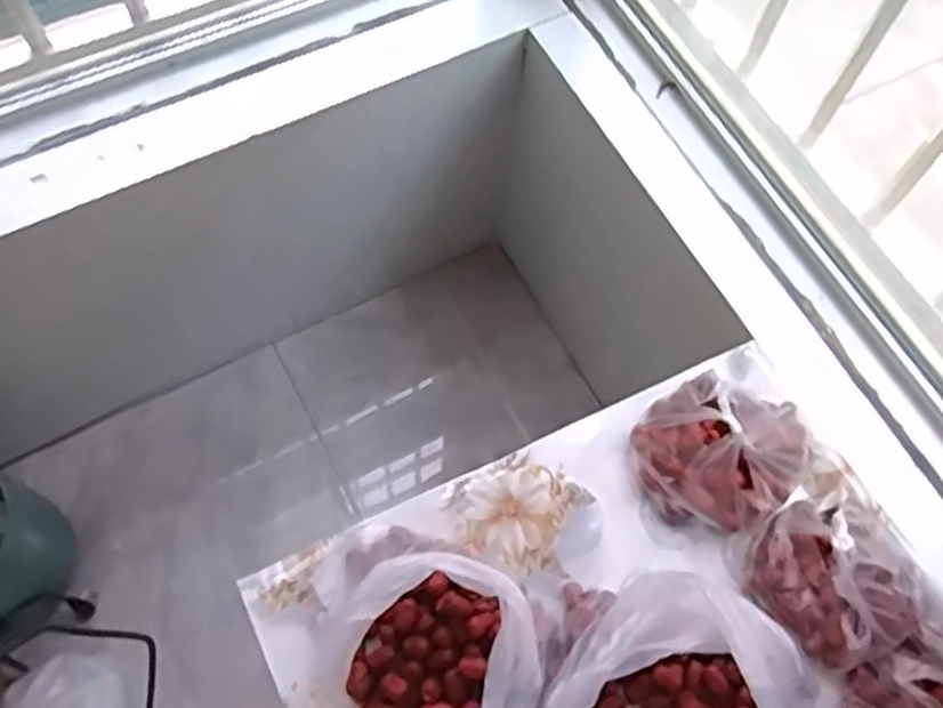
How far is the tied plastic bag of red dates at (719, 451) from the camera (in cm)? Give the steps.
Edges: (630, 444), (809, 444)
Actual size: about 17.2 cm
Size in the image = 809 - 630 = 179 px
Focal length: about 860 px
Depth = focal length * actual size / size in the image = 860 * 17.2 / 179 = 82.6 cm
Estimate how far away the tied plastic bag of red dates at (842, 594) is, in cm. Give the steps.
Edges: (776, 511), (885, 654)
Actual size: about 16.0 cm
Size in the image = sqrt((885 - 776)^2 + (654 - 511)^2) = 180 px
Depth = focal length * actual size / size in the image = 860 * 16.0 / 180 = 76.4 cm
